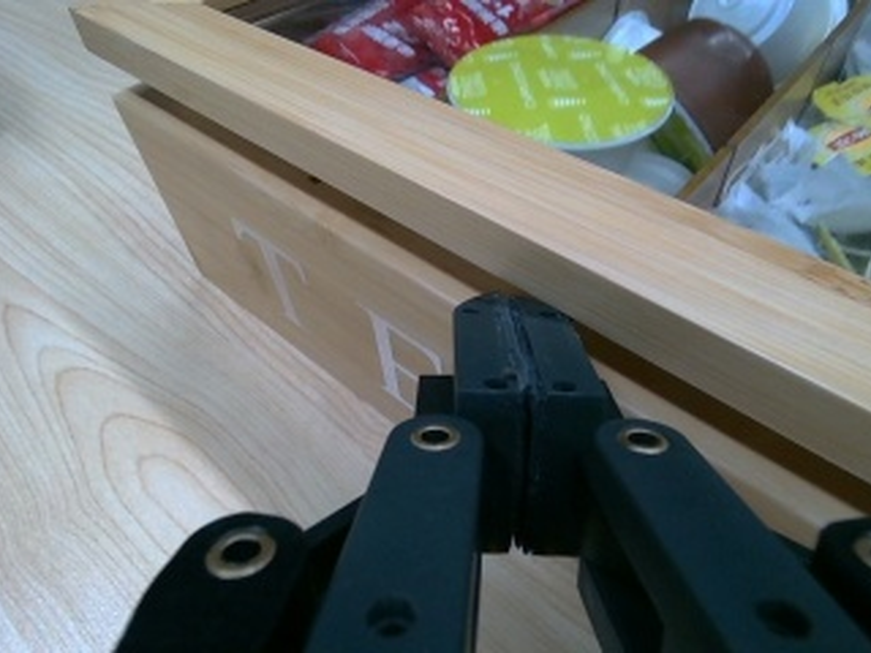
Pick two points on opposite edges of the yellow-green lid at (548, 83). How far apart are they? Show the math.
Actual span: about 5.2 cm
Edges: (467, 56), (663, 122)
Span in the image = sqrt((663 - 467)^2 + (122 - 56)^2) = 207 px
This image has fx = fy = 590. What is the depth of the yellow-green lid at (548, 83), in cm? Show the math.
Depth = focal length * actual span / span in the image = 590 * 5.2 / 207 = 14.8 cm
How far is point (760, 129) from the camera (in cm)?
15.0
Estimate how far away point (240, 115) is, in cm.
13.4
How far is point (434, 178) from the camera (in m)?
0.109
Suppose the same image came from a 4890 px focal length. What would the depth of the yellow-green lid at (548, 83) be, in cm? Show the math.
Depth = focal length * actual span / span in the image = 4890 * 5.2 / 207 = 122.8 cm
